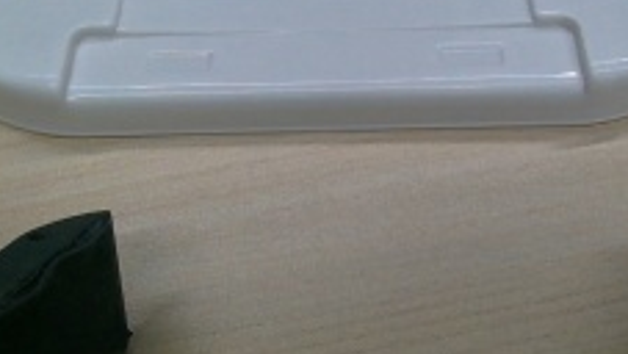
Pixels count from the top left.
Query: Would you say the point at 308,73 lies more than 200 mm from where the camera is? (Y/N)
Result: N.
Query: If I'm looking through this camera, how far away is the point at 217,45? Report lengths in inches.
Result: 4.5 in.
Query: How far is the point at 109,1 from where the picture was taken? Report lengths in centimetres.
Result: 12.1 cm.
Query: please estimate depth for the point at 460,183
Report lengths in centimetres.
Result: 11.1 cm.
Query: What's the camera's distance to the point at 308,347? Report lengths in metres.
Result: 0.098 m.
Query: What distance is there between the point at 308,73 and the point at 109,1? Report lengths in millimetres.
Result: 42 mm.
